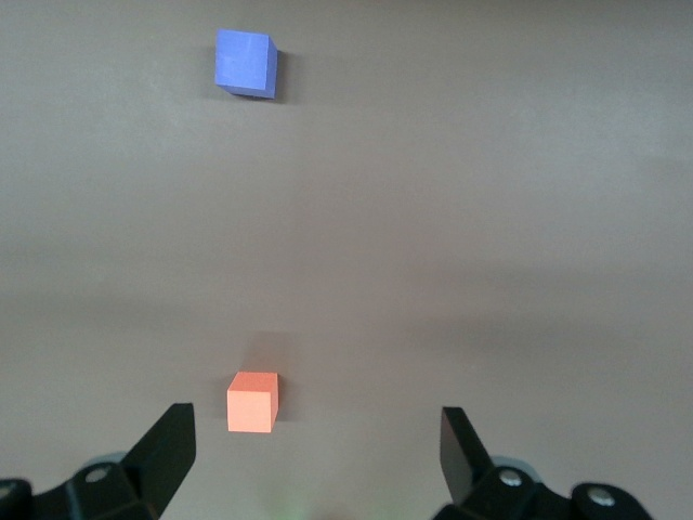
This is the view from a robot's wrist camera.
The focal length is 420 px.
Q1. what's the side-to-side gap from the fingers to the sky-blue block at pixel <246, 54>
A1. Estimate: 4.1 inches to the left.

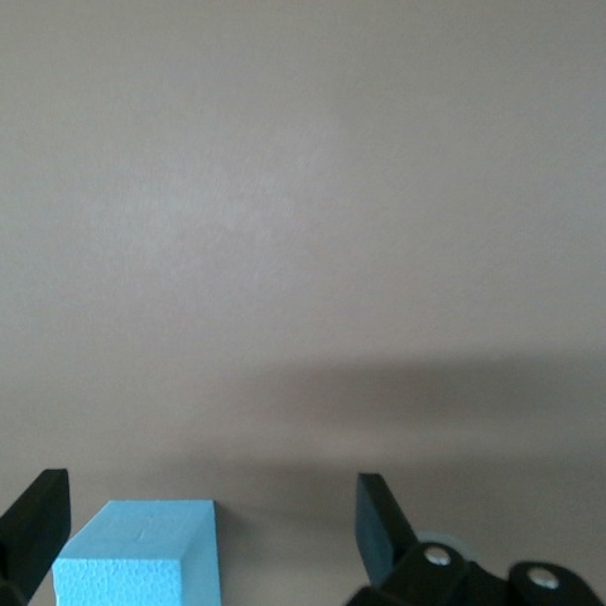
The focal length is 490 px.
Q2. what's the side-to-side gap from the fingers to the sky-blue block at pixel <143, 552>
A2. Estimate: 1.3 inches to the left.

